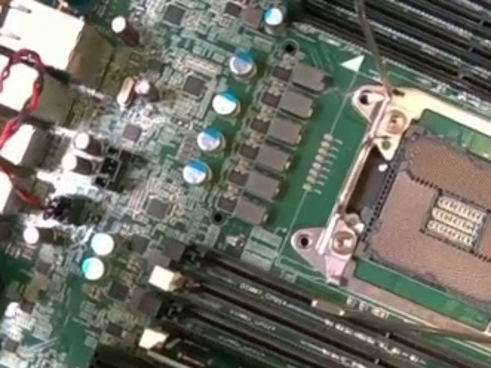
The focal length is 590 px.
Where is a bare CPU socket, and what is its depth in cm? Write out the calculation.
Position in the image: (453, 214)
Edge pixels: (431, 283), (483, 157)
Span in the image = √((483 − 431)² + (283 − 157)²) = 136 px
True span ≈ 4.9 cm
Depth = focal length × true span ÷ span in the image = 590 × 4.9 ÷ 136 = 21.3 cm
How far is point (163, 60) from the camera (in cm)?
21.1
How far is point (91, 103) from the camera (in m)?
0.211
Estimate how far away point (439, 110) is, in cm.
21.0
